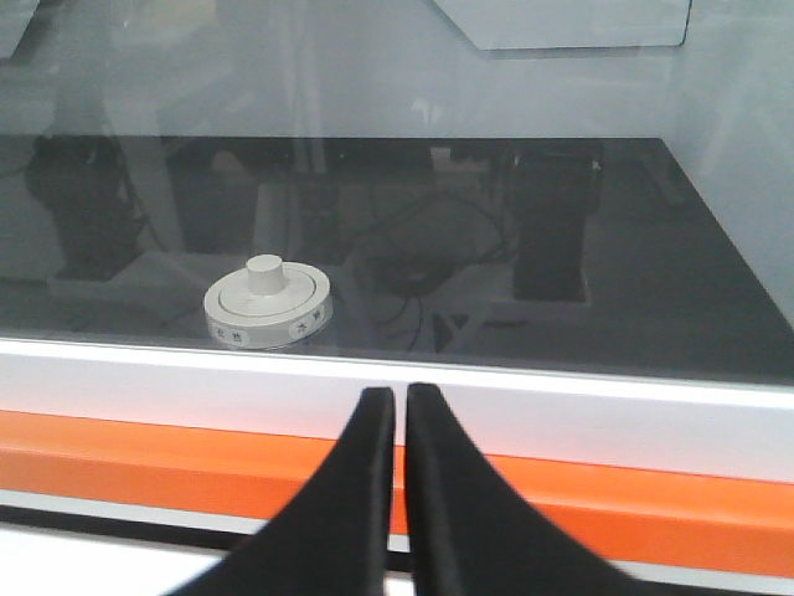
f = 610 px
(1) Does a band rising from the image's bottom edge touch the orange bar before it touches the round knob? Return JSON.
Solution: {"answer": "yes"}
(2) Starting at the camera, which would the arm touch after the longer straight move, the orange bar or the round knob? Return JSON.
Solution: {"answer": "the round knob"}
(3) After spinning the image half a turn, is the round knob on the right-hand side? Return JSON.
Solution: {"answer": "yes"}
(4) Is a leftward sweep from the image centre the one that risks meeting the orange bar? Return JSON.
Solution: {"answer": "no"}
(5) Which way, right or left in the image, would the round knob be shoved if the orange bar were pushed straight into it? Return JSON.
Solution: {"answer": "left"}
(6) For a time-of-flight sensor at the lens, would the round knob or the orange bar return its echo earlier? Answer the orange bar or the round knob. Return JSON.
Solution: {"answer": "the orange bar"}
